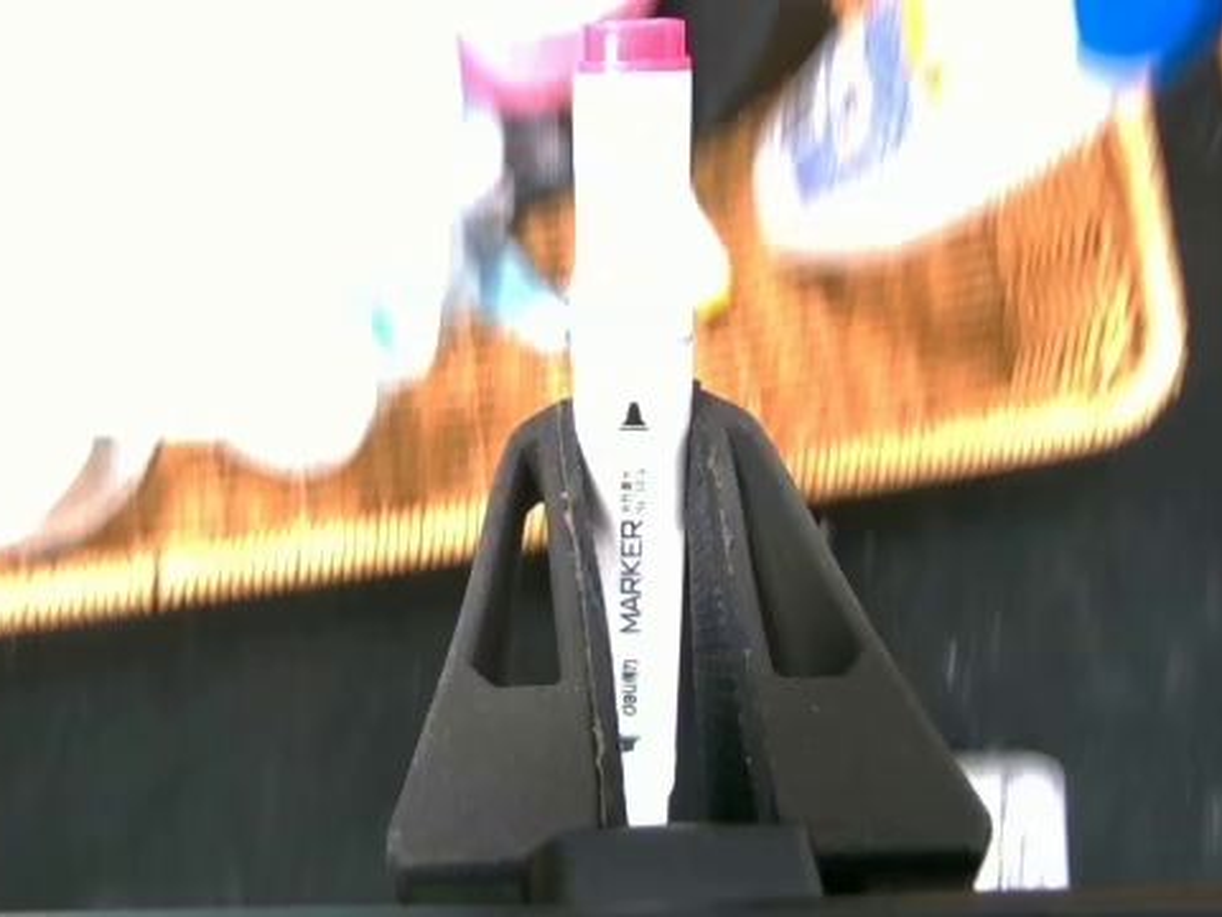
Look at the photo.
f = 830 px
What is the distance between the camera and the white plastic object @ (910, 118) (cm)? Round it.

18 centimeters

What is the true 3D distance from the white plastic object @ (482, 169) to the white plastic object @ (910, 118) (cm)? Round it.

10 centimeters

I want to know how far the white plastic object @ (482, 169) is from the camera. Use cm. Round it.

20 centimeters

